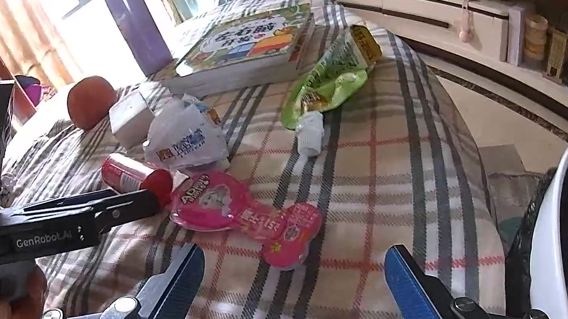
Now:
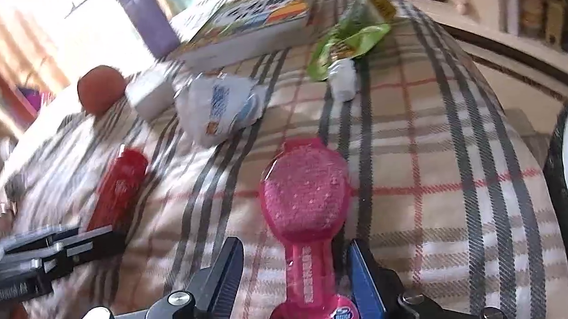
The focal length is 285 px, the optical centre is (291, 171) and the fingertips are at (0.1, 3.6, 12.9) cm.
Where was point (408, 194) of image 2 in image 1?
[354, 269]
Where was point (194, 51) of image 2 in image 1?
[177, 78]
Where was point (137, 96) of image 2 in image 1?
[118, 122]
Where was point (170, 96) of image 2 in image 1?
[149, 125]
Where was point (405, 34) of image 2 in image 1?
[387, 80]
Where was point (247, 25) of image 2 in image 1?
[231, 55]
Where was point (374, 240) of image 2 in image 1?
[312, 311]
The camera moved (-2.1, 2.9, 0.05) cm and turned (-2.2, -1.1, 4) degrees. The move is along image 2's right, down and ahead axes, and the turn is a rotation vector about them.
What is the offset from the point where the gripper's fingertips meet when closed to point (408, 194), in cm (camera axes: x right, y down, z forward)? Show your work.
Same point in image 1: (354, 269)
Lens distortion: small
Corrected for the turn = (354, 269) rotated by (2.2, 1.1, -4) degrees = (365, 253)
Parallax in y = 253 - 194 = 59 px
Pixels from centre = 253 - 171 = 82 px
Depth = (focal length * move down - pixels from centre * move ahead) / parallax = (285 * 2.9 - 82 * 0.05) / 59 = (826.5 - 4.1) / 59 = 822.4 / 59 = 13.9 cm
Right of the camera ≈ 6.1 cm
Down from the camera ≈ 1.2 cm
Offset = (right, down, depth) - fingertips = (6.1, 1.2, 13.9) - (0.1, 3.6, 12.9) = (6.0, -2.4, 1.0) cm
Between the fingers? no
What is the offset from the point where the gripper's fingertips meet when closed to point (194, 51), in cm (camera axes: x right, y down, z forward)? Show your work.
Same point in image 1: (177, 78)
Lens distortion: too large to triangulate
Depth by eye ≈ 29.3 cm
Right of the camera ≈ -11.2 cm
Down from the camera ≈ -13.7 cm
Offset = (right, down, depth) - fingertips = (-11.2, -13.7, 29.3) - (0.1, 3.6, 12.9) = (-11.3, -17.3, 16.4) cm
Between the fingers? no
